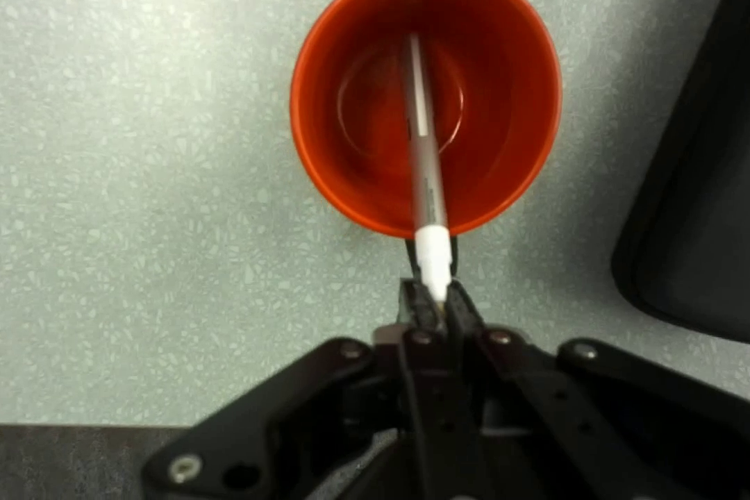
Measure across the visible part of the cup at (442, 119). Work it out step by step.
True span ≈ 8.7 cm
Edges: (290, 119), (558, 119)
Span in pixels = 558 - 290 = 268 px
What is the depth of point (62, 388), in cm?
29.6
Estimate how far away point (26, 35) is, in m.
0.24
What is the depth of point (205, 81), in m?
0.25
